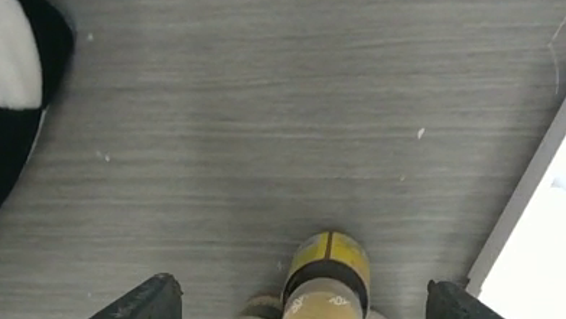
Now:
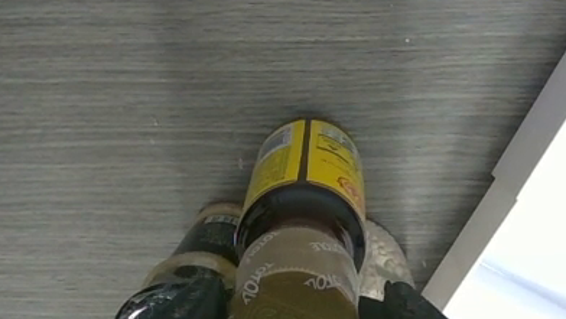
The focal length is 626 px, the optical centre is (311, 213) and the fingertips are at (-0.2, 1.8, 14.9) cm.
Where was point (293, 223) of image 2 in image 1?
[321, 278]
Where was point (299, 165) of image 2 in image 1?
[325, 250]
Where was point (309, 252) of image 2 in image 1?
[329, 288]
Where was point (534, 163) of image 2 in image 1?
[492, 262]
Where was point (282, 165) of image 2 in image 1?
[312, 253]
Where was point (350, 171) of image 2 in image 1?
[361, 262]
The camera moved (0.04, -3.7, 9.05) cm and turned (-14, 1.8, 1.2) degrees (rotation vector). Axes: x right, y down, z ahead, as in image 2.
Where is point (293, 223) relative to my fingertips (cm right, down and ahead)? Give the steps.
In image 1: (321, 278)
Lens distortion: small
Without the rotation = (321, 278) rotated by (14, -1.8, -1.2) degrees = (301, 124)
Shift in y = 124 - 223 = -99 px
Pixels from centre = 124 - 213 = -89 px
Depth = (focal length * move down - pixels from centre * move ahead) / shift = (626 * (-3.7) - (-89) * 9.05) / (-99) = (-2316.2 - (-805.45)) / (-99) = -1510.75 / (-99) = 15.3 cm
Right of the camera = (x - centre x) * depth / focal length = (293 - 311) * 15.3 / 626 = -0.4 cm
Down from the camera = (y - centre y) * depth / focal length = (223 - 213) * 15.3 / 626 = 0.2 cm
Offset = (right, down, depth) - fingertips = (-0.4, 0.2, 15.3) - (-0.2, 1.8, 14.9) = (-0.2, -1.6, 0.4) cm
Between the fingers? maybe
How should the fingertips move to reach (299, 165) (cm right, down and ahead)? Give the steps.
In image 1: (325, 250)
Lens distortion: small
Without the rotation = (325, 250) rotated by (14, -1.8, -1.2) degrees = (304, 96)
Shift in y = 96 - 165 = -69 px
Pixels from centre = 96 - 213 = -117 px
Depth = (focal length * move down - pixels from centre * move ahead) / shift = (626 * (-3.7) - (-117) * 9.05) / (-69) = (-2316.2 - (-1058.85)) / (-69) = -1257.35 / (-69) = 18.2 cm
Right of the camera = (x - centre x) * depth / focal length = (299 - 311) * 18.2 / 626 = -0.3 cm
Down from the camera = (y - centre y) * depth / focal length = (165 - 213) * 18.2 / 626 = -1.4 cm
Offset = (right, down, depth) - fingertips = (-0.3, -1.4, 18.2) - (-0.2, 1.8, 14.9) = (-0.1, -3.2, 3.3) cm
Between the fingers? no
